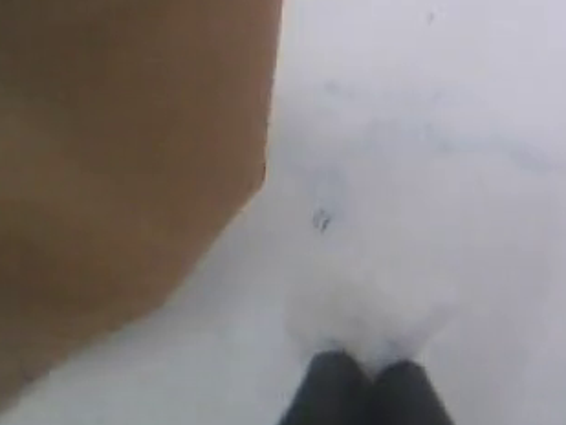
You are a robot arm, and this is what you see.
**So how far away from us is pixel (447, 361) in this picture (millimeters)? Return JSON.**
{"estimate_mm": 272}

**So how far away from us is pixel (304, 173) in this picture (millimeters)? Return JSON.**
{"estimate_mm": 300}

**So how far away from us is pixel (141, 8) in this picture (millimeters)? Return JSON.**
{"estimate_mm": 173}

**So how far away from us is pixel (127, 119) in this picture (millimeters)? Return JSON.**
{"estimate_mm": 192}

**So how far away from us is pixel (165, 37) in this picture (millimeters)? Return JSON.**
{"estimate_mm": 183}

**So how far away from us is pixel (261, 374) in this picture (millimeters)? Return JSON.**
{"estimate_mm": 265}

